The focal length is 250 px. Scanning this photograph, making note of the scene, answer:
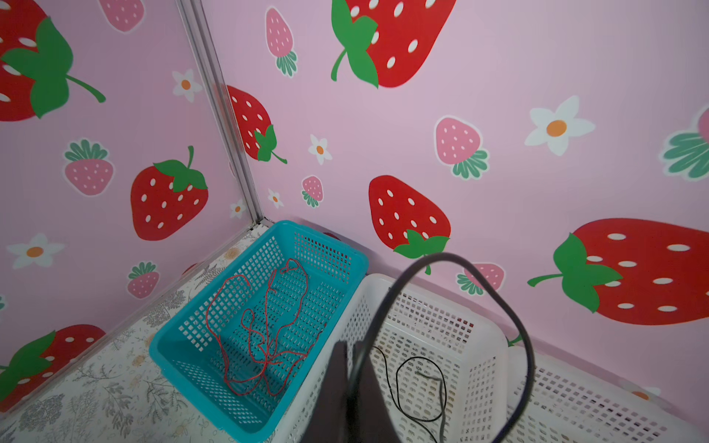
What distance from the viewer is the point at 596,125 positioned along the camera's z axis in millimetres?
274

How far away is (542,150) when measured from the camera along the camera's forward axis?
313 millimetres

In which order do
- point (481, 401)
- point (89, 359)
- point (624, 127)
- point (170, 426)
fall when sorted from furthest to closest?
point (89, 359) → point (170, 426) → point (481, 401) → point (624, 127)

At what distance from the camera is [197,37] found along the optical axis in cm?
50.6

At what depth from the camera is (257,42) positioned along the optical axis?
1.547 feet

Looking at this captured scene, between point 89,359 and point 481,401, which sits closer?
point 481,401

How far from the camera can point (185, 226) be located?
2.122 feet

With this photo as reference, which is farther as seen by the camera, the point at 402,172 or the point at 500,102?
the point at 402,172

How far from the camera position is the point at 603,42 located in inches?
9.52

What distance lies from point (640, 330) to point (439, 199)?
12.74 inches

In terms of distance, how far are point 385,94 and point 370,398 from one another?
396 mm

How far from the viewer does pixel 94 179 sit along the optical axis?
466 millimetres

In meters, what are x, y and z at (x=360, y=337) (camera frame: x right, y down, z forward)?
(0.022, 0.231, 0.499)

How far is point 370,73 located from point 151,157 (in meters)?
0.487

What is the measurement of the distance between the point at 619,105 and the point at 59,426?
2.983ft

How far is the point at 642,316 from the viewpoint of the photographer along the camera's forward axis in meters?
0.342

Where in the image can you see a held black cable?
(441, 255)

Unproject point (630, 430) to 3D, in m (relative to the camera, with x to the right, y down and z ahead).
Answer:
(0.415, 0.298, 0.367)
